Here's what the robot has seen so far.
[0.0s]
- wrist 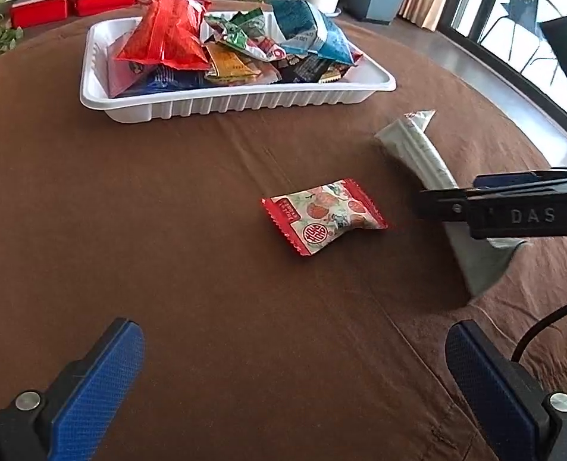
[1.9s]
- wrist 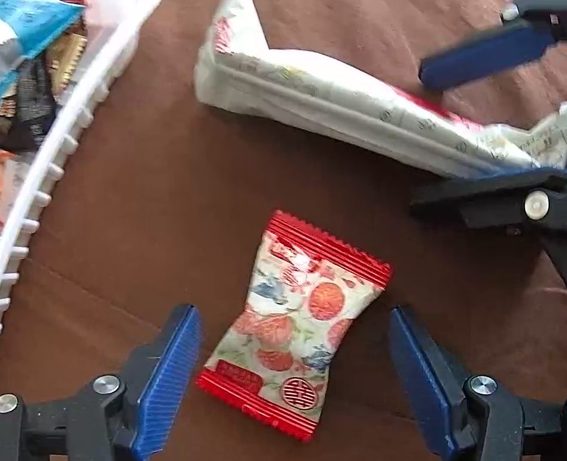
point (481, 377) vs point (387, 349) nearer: point (481, 377)
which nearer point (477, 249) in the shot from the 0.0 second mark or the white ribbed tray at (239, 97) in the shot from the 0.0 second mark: point (477, 249) in the shot from the 0.0 second mark
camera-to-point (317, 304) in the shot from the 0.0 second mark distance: 18.5 cm
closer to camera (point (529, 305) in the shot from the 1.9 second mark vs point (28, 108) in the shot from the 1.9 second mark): point (529, 305) in the shot from the 1.9 second mark
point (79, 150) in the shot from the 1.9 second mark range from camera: 14.0 cm
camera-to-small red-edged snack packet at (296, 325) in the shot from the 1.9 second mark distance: 10.5 cm
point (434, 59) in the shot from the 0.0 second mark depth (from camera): 188.5 cm
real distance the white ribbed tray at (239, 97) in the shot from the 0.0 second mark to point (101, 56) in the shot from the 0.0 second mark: 15.0 cm
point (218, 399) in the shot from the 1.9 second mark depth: 11.1 cm
